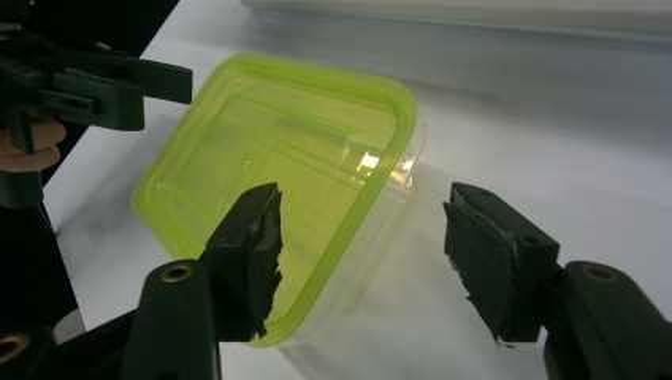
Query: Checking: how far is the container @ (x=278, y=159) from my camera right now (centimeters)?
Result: 21.6 cm.
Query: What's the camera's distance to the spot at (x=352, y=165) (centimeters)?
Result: 18.8 cm.
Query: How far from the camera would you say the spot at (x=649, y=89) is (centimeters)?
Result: 13.0 cm.
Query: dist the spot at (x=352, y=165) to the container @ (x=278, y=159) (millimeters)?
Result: 54 mm.
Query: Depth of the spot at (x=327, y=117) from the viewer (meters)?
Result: 0.209 m.
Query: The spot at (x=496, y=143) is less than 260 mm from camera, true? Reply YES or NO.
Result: YES.
